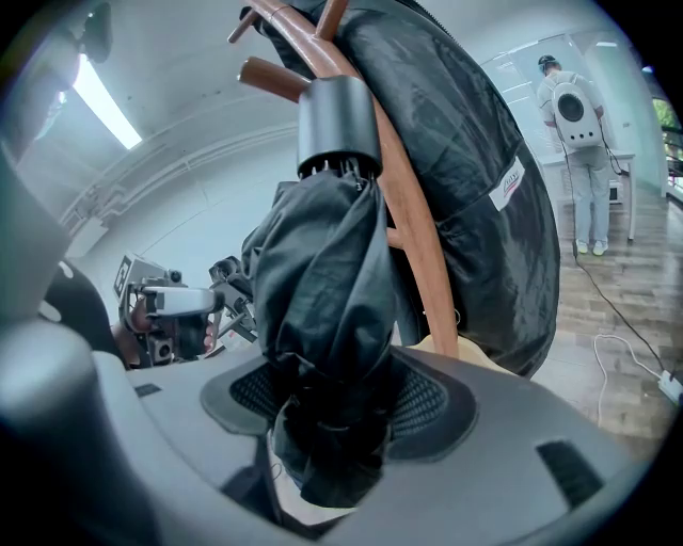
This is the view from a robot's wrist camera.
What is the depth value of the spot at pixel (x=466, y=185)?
About 8.7 cm.

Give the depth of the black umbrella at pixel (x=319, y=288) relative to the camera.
About 7.4 cm.

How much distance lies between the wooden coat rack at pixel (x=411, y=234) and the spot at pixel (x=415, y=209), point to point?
About 2.1 cm.

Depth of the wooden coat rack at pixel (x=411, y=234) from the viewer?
About 12.9 cm.

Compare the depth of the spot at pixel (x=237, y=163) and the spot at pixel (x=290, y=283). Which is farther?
The spot at pixel (x=237, y=163).

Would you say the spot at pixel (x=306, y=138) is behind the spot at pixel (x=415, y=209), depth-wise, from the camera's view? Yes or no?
No.

